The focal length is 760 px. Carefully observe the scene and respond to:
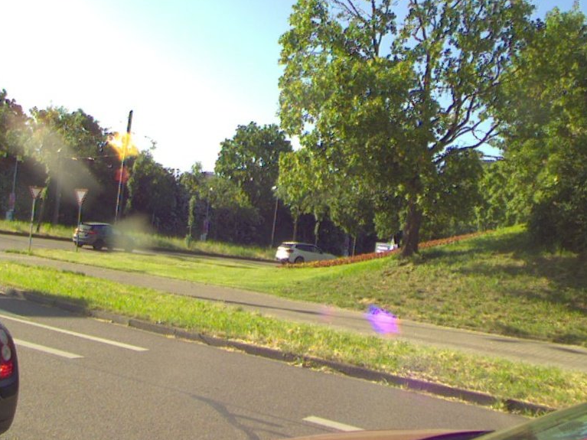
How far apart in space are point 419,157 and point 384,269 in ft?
18.2

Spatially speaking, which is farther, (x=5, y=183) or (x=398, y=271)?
(x=5, y=183)

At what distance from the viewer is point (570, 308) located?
60.2ft

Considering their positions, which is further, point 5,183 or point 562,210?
point 5,183

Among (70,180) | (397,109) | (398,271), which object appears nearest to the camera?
(397,109)

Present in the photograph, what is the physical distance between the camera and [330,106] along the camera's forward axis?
20.8 m

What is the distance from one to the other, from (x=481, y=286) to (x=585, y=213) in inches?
141

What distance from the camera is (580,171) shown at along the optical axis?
77.9 ft

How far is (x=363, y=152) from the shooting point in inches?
872

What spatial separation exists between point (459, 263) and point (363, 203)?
1907 centimetres

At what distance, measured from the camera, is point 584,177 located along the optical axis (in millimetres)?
22003

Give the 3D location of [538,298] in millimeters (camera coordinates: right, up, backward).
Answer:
(5949, -1884, -19139)

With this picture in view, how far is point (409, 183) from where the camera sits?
2458 centimetres

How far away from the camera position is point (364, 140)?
21351 millimetres

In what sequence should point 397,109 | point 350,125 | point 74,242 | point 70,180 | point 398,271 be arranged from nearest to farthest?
point 350,125 → point 397,109 → point 398,271 → point 74,242 → point 70,180

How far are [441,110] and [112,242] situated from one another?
82.8 feet

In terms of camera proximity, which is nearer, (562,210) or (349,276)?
(562,210)

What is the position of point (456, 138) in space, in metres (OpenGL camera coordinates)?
(5.30, 2.58, -25.74)

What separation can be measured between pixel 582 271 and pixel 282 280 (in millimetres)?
10038

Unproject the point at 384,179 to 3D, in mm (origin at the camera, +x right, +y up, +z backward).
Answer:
(2602, 1124, -22510)

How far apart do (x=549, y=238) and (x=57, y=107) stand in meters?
32.2

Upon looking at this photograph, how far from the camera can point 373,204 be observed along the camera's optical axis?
42.7 metres

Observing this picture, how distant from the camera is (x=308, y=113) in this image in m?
26.1
